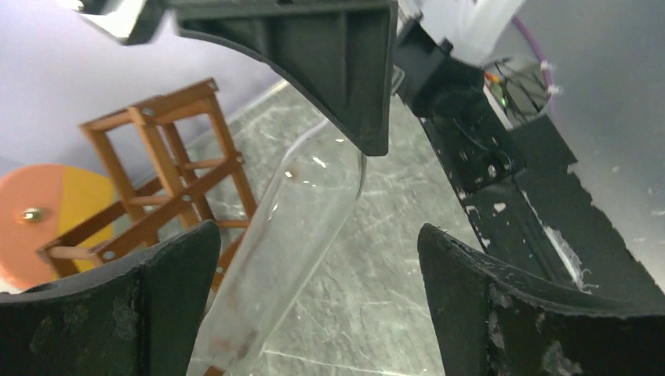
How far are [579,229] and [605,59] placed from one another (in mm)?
189

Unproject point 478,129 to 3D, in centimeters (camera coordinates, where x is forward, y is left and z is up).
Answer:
(39.3, -17.1, 7.0)

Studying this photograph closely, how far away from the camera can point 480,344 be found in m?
0.09

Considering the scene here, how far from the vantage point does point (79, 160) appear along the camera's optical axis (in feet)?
2.31

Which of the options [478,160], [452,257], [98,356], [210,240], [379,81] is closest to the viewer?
[98,356]

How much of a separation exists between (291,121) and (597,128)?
412 millimetres

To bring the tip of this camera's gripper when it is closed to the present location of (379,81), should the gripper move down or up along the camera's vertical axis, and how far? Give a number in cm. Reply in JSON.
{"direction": "up", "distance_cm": 7.2}

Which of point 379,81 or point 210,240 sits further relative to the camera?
point 379,81

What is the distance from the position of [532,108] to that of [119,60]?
0.60m

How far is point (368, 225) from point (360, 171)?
24.5 centimetres

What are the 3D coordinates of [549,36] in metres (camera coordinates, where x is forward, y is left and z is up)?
(0.395, -0.257, 0.182)

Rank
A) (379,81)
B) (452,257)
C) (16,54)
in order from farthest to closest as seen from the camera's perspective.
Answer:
1. (16,54)
2. (379,81)
3. (452,257)

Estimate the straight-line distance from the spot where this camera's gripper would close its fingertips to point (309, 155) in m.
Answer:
0.06

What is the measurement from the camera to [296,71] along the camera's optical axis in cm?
16.5

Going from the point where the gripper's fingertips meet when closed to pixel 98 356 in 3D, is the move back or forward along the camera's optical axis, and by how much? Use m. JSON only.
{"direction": "back", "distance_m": 0.077}

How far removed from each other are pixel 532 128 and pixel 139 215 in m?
0.50

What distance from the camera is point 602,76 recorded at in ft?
1.17

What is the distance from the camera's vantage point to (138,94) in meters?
0.60

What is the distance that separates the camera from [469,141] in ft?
1.30

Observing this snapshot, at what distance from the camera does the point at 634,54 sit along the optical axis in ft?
1.14

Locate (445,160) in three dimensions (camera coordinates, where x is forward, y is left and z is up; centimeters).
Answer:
(41.7, -14.0, 3.6)

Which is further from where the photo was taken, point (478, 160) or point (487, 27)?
point (478, 160)

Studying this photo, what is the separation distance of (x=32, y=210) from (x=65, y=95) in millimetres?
217

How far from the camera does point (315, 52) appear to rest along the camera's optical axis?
0.16 m

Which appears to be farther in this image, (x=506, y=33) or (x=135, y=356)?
(x=506, y=33)

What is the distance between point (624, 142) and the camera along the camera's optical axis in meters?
0.33

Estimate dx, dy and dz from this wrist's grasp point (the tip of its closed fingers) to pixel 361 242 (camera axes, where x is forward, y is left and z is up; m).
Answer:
(0.292, -0.044, -0.051)
